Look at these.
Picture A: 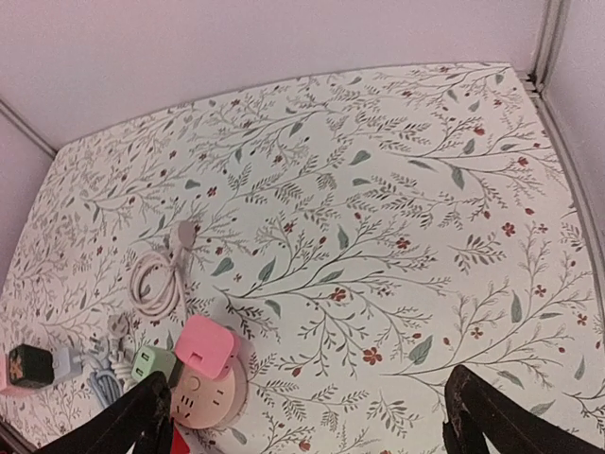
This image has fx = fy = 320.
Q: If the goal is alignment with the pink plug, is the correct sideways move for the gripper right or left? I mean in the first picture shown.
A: left
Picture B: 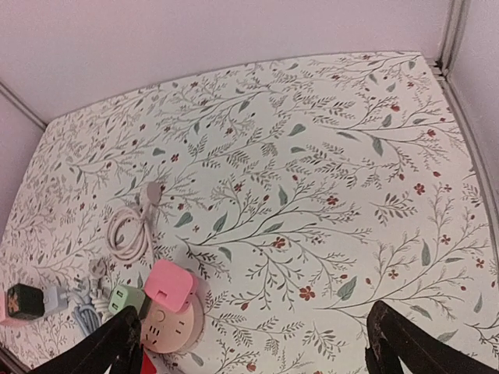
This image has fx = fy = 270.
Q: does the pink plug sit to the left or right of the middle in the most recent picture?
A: left
